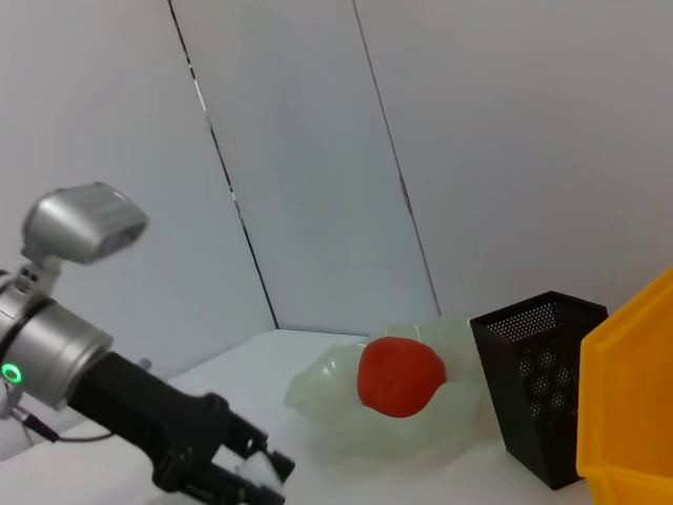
depth of the surface at (166, 300) ... 0.976 m
the surface at (461, 322) z distance from camera ... 0.662 m
distance between the surface at (584, 346) and the surface at (99, 473) ... 0.551 m
the surface at (164, 46) camera distance ... 0.972 m
the surface at (584, 346) distance from lens ... 0.356 m
estimated 3D distance, the surface at (166, 300) to the surface at (205, 276) ... 0.072 m
the surface at (80, 305) range from camera ... 0.904 m
distance from the surface at (461, 322) to the surface at (164, 46) ... 0.632 m
